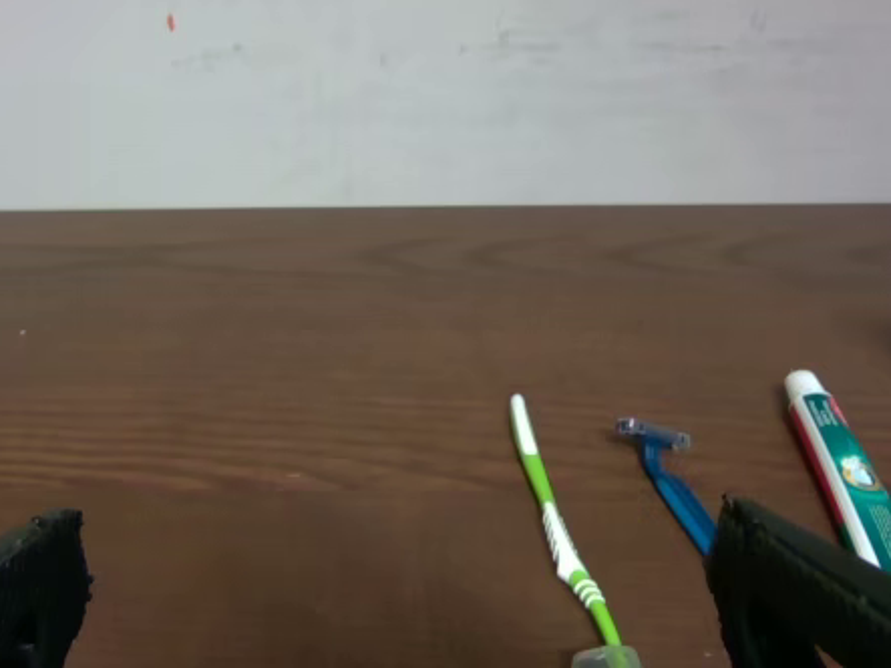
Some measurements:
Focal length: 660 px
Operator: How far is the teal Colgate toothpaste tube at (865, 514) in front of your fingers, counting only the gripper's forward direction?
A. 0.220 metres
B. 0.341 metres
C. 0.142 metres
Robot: C
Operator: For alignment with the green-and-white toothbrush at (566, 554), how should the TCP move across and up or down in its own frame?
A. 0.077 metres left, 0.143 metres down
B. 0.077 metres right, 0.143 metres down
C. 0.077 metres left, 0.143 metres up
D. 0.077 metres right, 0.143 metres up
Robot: B
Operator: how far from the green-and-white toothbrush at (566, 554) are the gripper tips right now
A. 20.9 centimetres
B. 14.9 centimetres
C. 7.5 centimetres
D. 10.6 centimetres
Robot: A
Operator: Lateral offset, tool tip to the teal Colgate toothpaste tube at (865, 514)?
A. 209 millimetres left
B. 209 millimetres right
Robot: B
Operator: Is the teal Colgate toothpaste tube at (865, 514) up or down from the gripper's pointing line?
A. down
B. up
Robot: A
